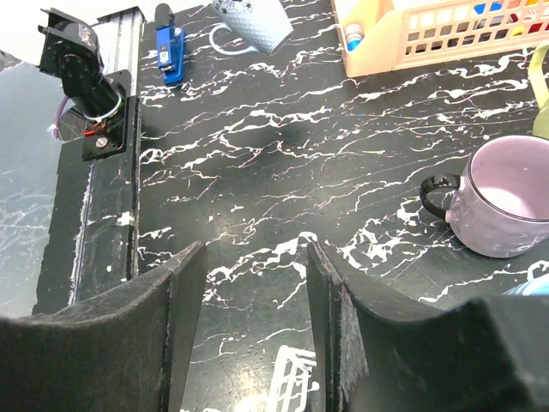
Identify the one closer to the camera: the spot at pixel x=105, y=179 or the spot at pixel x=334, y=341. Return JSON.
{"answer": "spot at pixel x=334, y=341"}

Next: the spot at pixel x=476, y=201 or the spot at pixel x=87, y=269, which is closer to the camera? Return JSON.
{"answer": "spot at pixel x=476, y=201"}

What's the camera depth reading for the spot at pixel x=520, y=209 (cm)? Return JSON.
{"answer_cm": 33.0}

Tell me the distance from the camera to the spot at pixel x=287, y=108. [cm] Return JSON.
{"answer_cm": 48.7}

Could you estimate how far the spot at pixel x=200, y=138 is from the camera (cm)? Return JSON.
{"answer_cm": 49.0}

